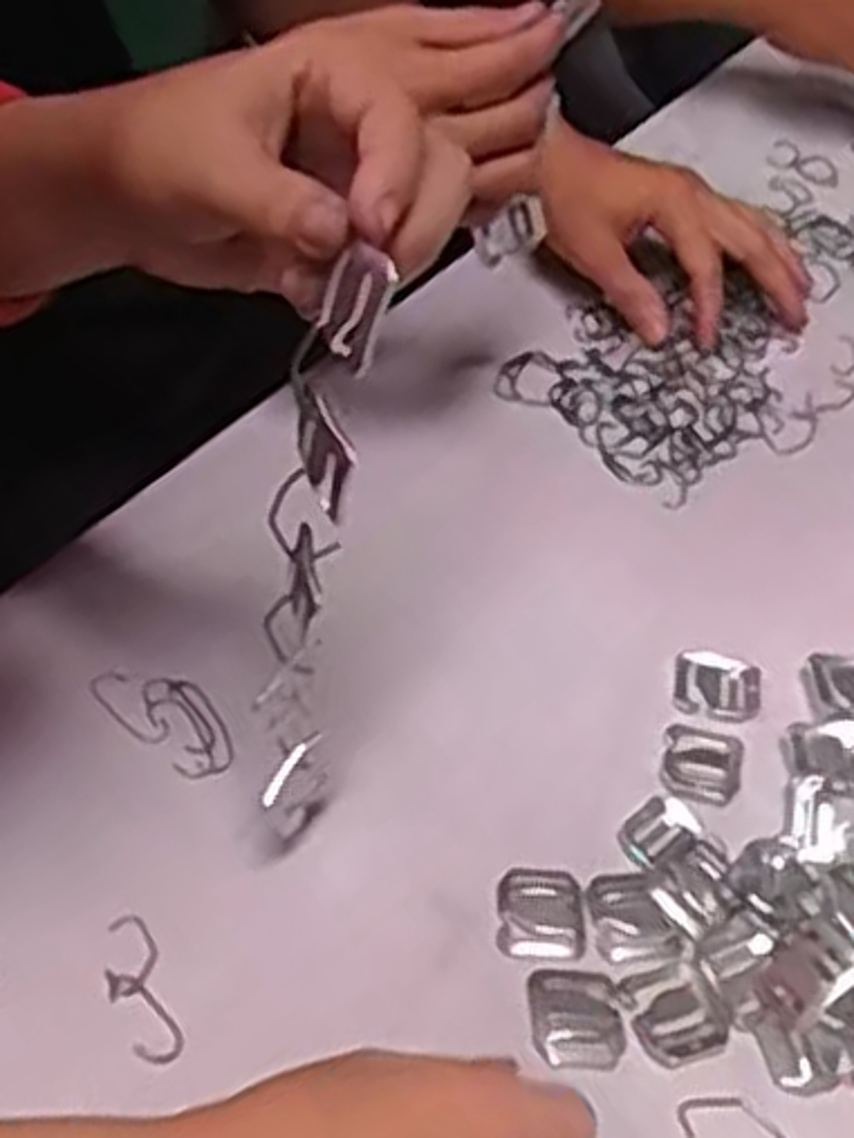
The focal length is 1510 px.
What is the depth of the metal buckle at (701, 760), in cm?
59.0
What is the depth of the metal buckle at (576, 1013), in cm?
51.1
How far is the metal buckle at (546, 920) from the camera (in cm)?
53.8
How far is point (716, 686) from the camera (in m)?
0.62
